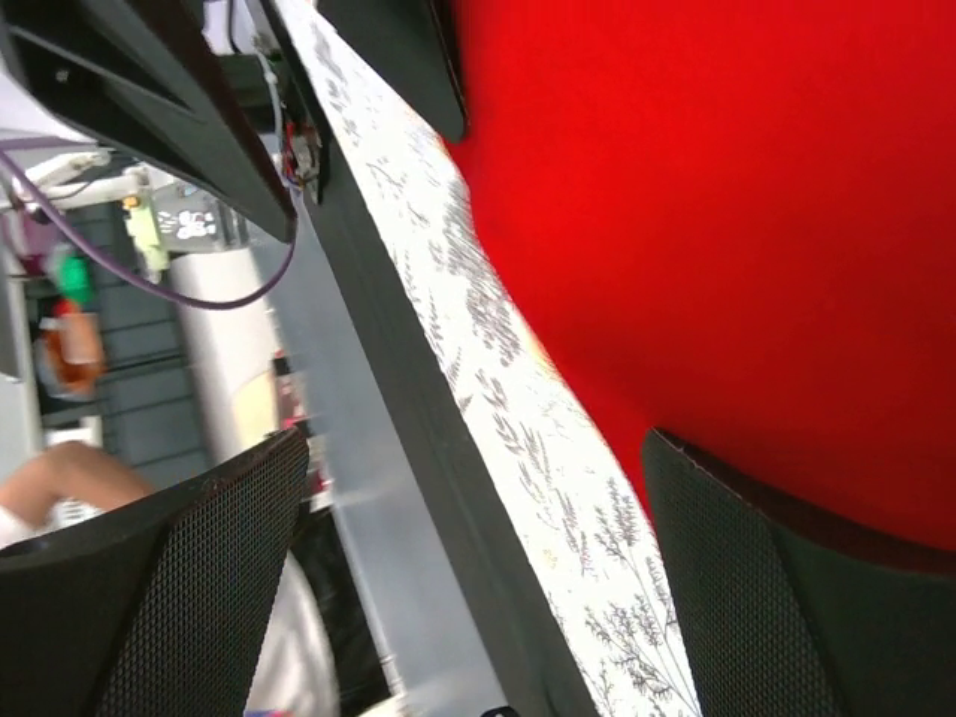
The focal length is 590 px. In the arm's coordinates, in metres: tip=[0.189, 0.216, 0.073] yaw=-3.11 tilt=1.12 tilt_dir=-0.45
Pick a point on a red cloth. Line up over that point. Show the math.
Red cloth: at (711, 182)
Going straight down, the gripper lands at: (610, 400)
Error right in the picture ~ 0.029 m
Error up in the picture ~ 0.064 m
Picture right, in the arm's axes = (cos(yaw), sin(yaw)) = (cos(-3.11), sin(-3.11)) = (-1.000, -0.032)
Picture up, in the arm's axes = (-sin(yaw), cos(yaw)) = (0.032, -1.000)
Move = error right * picture right + error up * picture up = 0.029 * (-1.000, -0.032) + 0.064 * (0.032, -1.000) = (-0.027, -0.065) m
New position = tip + move = (0.189, 0.216) + (-0.027, -0.065) = (0.162, 0.151) m
Distance to move = sqrt((-0.027)**2 + (-0.065)**2) = 0.070 m
Lined up before moving (within 0.02 m)? 0.070 >= 0.02, so no
